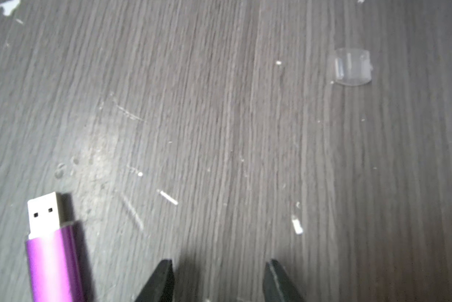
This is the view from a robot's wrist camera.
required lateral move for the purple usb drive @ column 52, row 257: left
